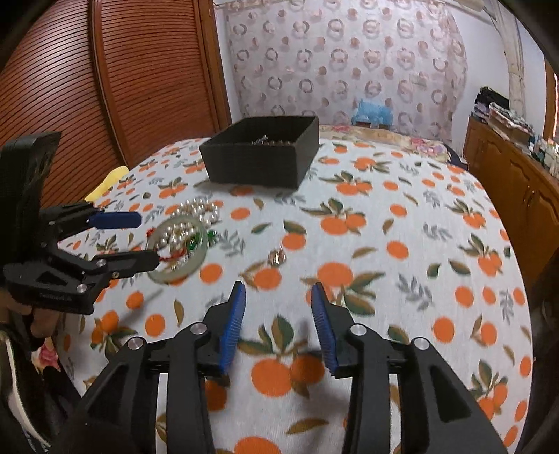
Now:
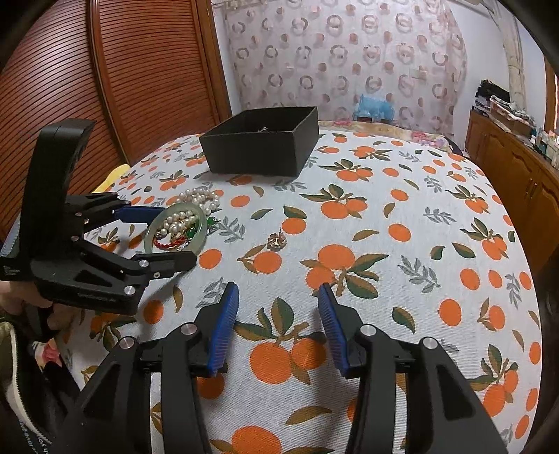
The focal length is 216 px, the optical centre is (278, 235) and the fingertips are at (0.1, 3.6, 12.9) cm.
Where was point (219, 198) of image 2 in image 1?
[219, 209]
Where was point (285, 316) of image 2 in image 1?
[285, 333]
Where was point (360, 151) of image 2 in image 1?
[360, 163]
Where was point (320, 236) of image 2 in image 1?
[319, 253]
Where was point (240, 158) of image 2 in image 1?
[240, 168]
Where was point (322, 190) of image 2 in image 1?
[322, 205]
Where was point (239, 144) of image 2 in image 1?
[239, 154]
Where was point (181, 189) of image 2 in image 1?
[180, 198]
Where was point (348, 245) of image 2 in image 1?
[347, 262]
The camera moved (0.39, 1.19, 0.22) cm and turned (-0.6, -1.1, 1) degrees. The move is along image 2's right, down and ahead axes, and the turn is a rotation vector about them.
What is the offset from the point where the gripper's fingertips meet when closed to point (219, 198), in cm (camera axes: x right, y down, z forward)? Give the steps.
In image 1: (219, 209)
Lens distortion: too large to triangulate
Estimated depth ~ 23.7 cm
Right of the camera ~ -6.7 cm
Down from the camera ~ -4.3 cm
From the fingertips = (right, down, depth) - fingertips = (-6.7, -4.3, 23.7) - (0.1, 3.6, 12.9) = (-6.8, -7.9, 10.8) cm
Is that point where the fingertips would close? no
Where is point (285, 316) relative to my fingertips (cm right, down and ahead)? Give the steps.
In image 1: (285, 333)
Lens distortion: too large to triangulate
Estimated depth ~ 13.2 cm
Right of the camera ~ 0.4 cm
Down from the camera ~ 5.2 cm
From the fingertips = (right, down, depth) - fingertips = (0.4, 5.2, 13.2) - (0.1, 3.6, 12.9) = (0.3, 1.6, 0.3) cm
Is that point where the fingertips would close? maybe
